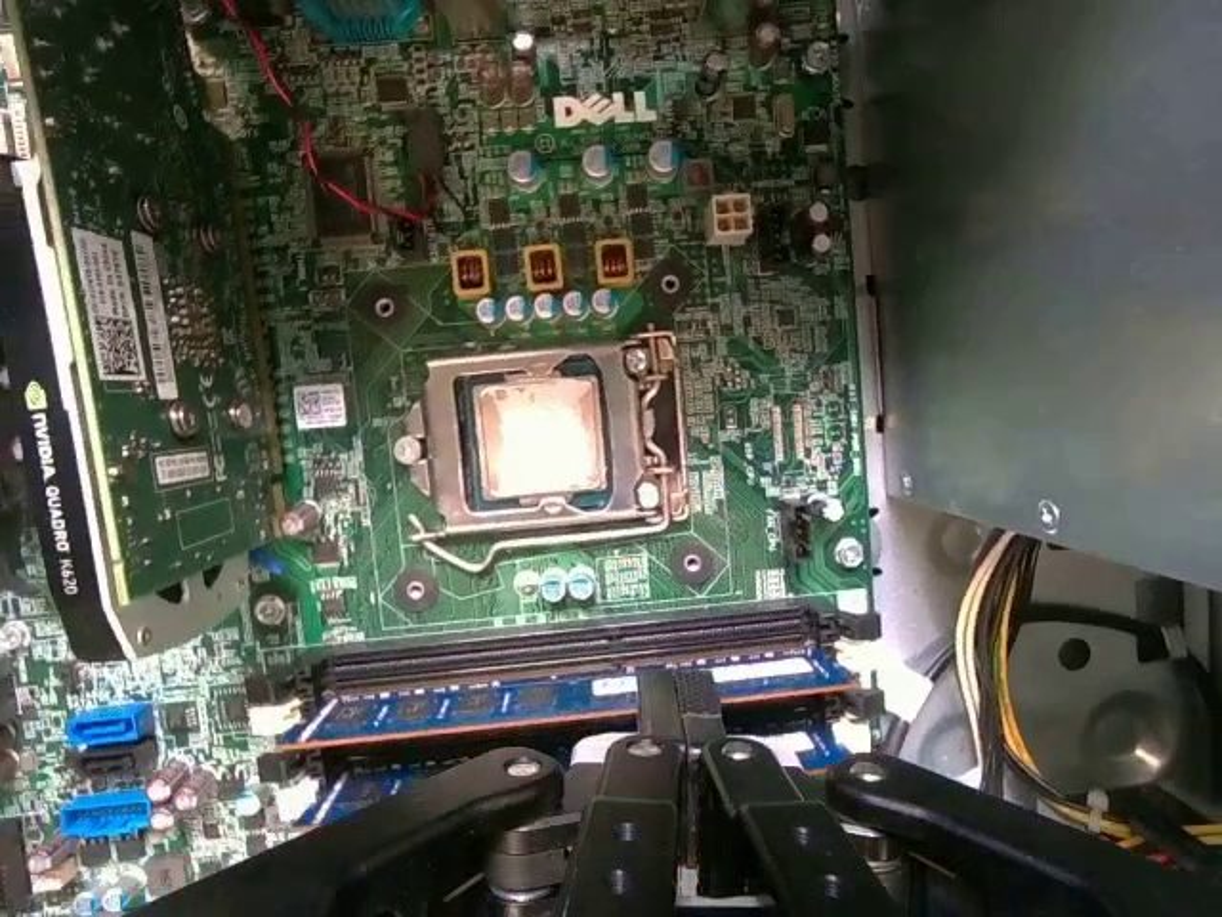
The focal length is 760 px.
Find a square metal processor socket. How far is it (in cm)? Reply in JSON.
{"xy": [537, 421], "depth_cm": 19.6}
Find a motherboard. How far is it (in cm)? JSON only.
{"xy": [461, 297], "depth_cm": 19.5}
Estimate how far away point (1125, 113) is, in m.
0.113
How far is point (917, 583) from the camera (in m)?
0.220
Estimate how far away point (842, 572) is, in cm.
20.9
